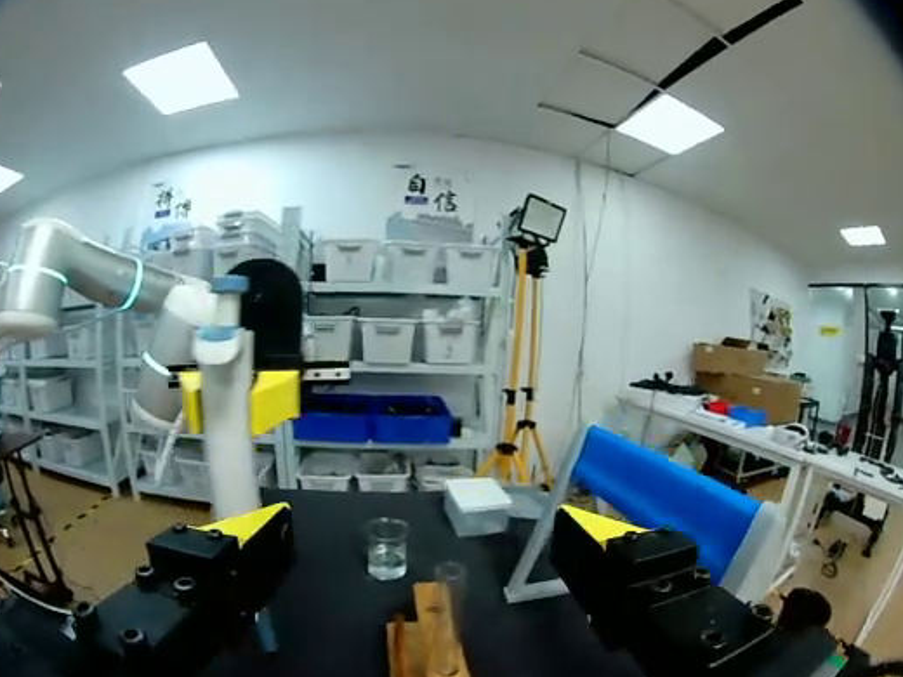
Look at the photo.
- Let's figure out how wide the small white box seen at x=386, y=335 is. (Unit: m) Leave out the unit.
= 0.24
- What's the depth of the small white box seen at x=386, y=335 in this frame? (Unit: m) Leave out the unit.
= 1.80
